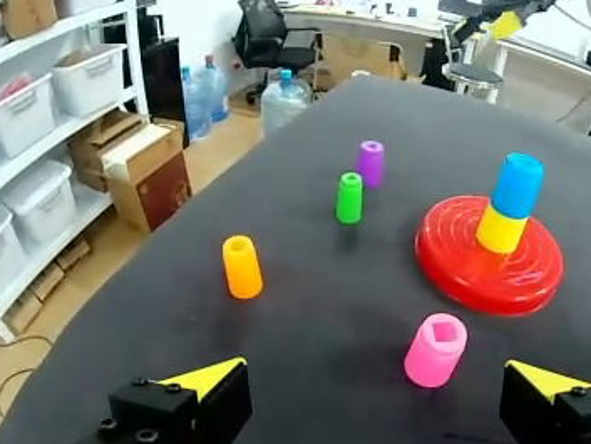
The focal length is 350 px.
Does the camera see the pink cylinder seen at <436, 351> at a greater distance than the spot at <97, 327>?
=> no
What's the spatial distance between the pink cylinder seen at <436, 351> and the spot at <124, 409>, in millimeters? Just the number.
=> 208
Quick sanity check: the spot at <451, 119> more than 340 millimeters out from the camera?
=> yes
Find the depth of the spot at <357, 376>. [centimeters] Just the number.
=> 25.9
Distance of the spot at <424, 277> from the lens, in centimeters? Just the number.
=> 33.8
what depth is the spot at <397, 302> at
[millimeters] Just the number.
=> 316
